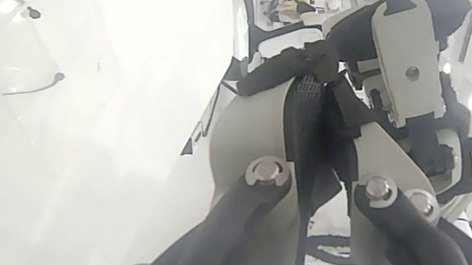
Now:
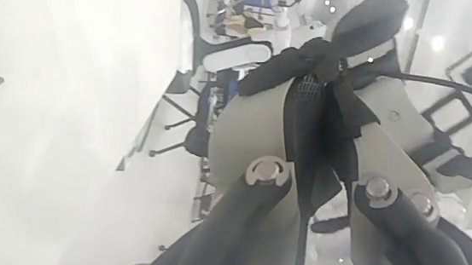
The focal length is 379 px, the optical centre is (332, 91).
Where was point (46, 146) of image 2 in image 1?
[109, 138]
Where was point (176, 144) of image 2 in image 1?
hidden
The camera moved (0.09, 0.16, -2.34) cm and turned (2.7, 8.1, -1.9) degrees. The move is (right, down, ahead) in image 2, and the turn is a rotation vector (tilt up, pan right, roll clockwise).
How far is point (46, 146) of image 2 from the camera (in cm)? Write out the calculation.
Match in image 1: (109, 138)
Lens distortion: small
Corrected for the turn = (109, 138) rotated by (-2.7, -8.1, 1.9) degrees = (26, 153)
Shift in x = 26 - 46 = -20 px
Pixels from centre = 26 - 332 = -306 px
Depth = (focal length · move right - pixels from centre · move ahead) / shift = (379 · 0.09 - (-306) · (-2.34)) / (-20) = (34.11 - 716.04) / (-20) = -681.93 / (-20) = 34.1 cm
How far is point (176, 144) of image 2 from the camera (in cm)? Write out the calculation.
Match in image 1: hidden, so can't triangulate
Estimated depth ≈ 354.1 cm
